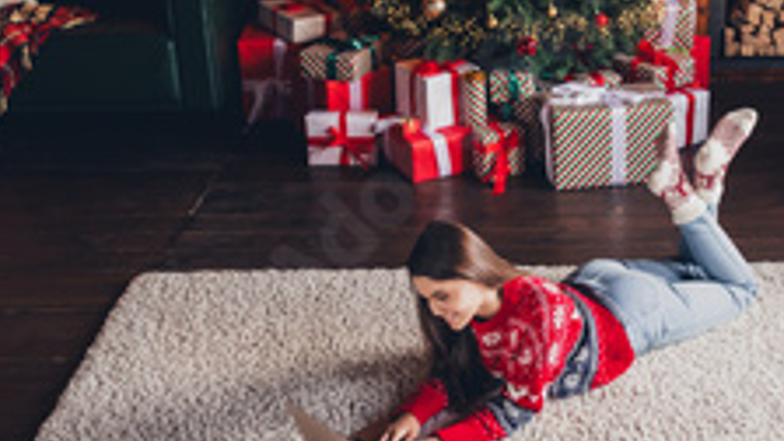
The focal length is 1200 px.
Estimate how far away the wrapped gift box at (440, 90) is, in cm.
471.5
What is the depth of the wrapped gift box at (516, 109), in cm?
475.8
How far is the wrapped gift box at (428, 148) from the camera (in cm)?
467.2
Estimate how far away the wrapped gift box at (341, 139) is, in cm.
481.6
